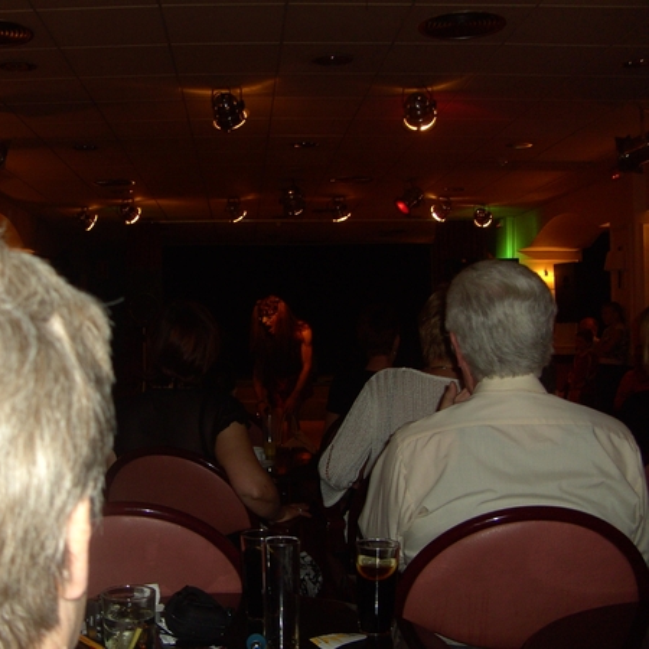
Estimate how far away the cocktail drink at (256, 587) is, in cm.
143.0
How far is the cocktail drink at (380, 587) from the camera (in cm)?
138.0
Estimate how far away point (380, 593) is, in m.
1.347
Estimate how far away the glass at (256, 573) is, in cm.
143.0
